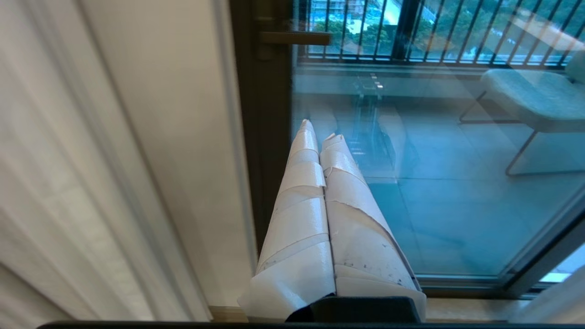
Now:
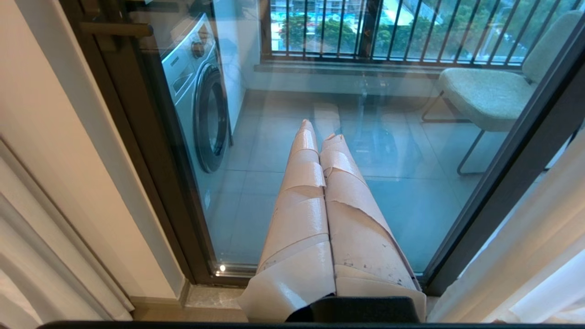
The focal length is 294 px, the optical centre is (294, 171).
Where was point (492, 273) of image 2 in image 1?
out of view
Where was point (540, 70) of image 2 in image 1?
out of view
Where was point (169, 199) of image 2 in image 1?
[269, 208]
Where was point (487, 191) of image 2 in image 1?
out of view
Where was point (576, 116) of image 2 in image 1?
out of view
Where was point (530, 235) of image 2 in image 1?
out of view
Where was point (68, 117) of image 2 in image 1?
[216, 128]
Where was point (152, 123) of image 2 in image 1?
[278, 131]
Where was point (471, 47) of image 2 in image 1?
out of view
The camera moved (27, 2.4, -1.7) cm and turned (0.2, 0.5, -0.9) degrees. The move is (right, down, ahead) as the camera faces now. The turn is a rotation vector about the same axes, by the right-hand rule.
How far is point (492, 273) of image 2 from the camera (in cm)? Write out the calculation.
Match in image 1: out of view, so can't triangulate
Depth ≈ 72.6 cm
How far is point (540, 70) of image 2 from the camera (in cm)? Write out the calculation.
Match in image 1: out of view, so can't triangulate
Depth ≈ 56.1 cm
